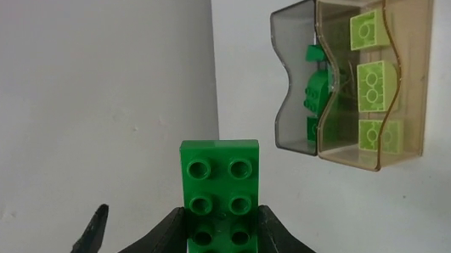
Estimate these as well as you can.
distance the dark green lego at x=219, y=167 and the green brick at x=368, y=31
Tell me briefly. Approximately 26.6 centimetres.
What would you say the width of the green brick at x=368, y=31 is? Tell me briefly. About 3.3 centimetres, judging by the image.
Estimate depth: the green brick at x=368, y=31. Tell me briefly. The depth is 32.2 centimetres.
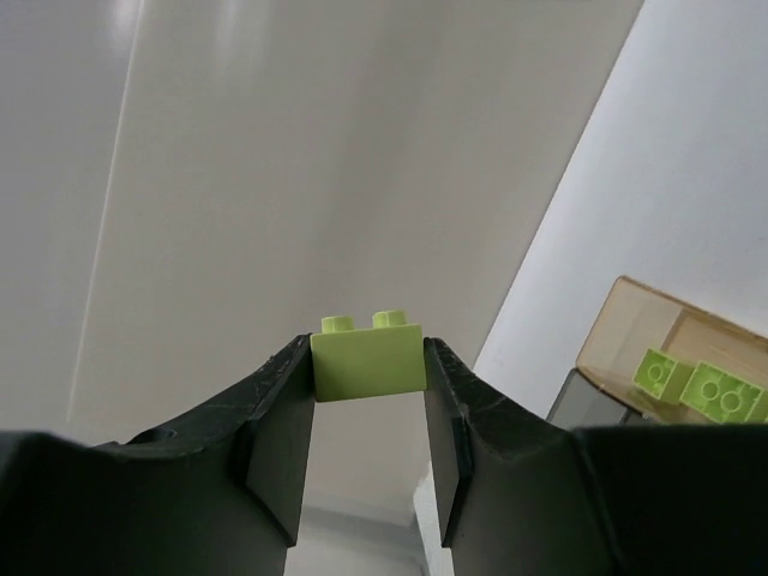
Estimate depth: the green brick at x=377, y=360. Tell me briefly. The depth is 13.5 centimetres.
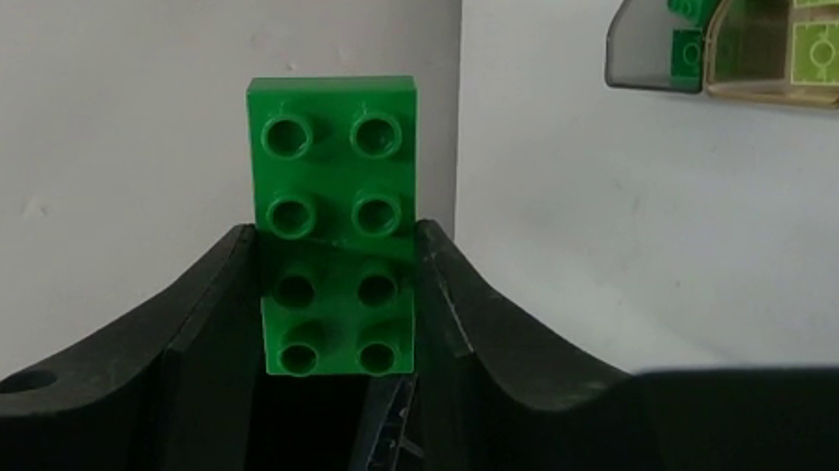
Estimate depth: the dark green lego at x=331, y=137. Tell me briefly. The depth is 13.4 centimetres.
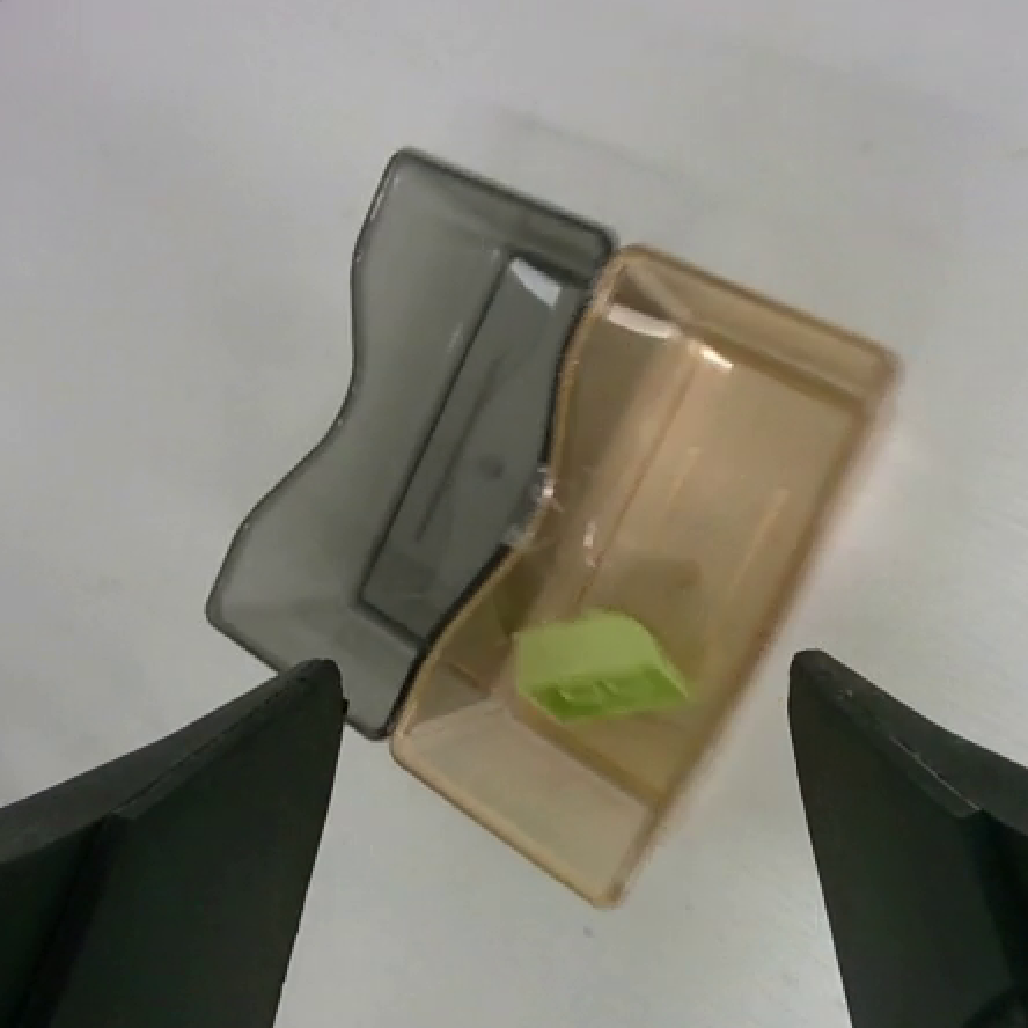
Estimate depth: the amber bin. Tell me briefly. The depth is 29.4 centimetres.
